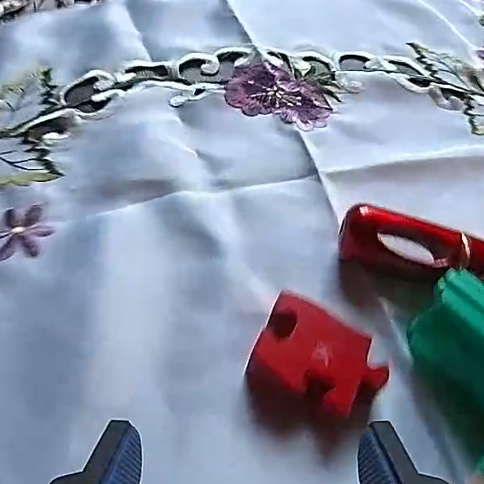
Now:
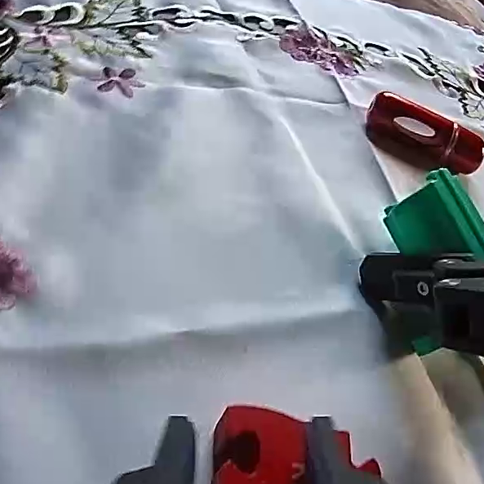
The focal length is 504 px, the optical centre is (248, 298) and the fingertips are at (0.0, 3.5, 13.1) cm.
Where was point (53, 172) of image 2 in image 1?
out of view
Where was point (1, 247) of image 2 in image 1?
out of view
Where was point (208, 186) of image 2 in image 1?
[141, 382]
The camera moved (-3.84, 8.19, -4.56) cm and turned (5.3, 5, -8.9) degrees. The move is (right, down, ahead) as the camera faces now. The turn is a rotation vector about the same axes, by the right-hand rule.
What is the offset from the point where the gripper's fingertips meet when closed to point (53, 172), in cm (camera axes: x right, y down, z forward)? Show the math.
In image 1: out of view, so can't triangulate
Depth ≈ 18.0 cm
Right of the camera ≈ -7.5 cm
Down from the camera ≈ -4.9 cm
Offset = (right, down, depth) − fingertips = (-7.5, -4.9, 18.0) − (0.0, 3.5, 13.1) = (-7.5, -8.4, 4.9) cm
Between the fingers? no
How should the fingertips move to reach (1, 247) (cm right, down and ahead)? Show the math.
In image 1: out of view, so can't triangulate
Depth ≈ 15.4 cm
Right of the camera ≈ -8.3 cm
Down from the camera ≈ -1.7 cm
Offset = (right, down, depth) − fingertips = (-8.3, -1.7, 15.4) − (0.0, 3.5, 13.1) = (-8.3, -5.2, 2.3) cm
Between the fingers? no
